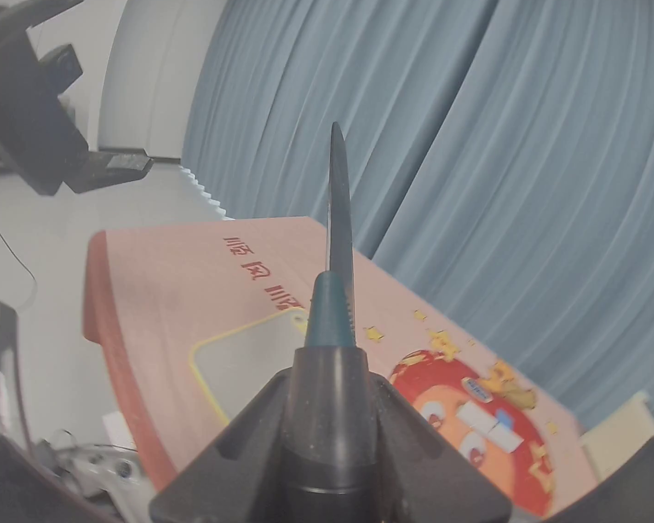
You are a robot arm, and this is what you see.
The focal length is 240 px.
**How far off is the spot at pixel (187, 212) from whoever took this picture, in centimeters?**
about 198.2 centimeters

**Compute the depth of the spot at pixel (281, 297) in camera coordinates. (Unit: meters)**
about 0.412 meters

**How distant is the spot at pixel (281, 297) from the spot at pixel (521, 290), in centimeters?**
about 93.8 centimeters

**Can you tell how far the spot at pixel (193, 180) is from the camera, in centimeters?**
about 259.9 centimeters

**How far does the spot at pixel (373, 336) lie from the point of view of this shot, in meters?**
about 0.410 meters

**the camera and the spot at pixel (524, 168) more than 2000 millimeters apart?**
no

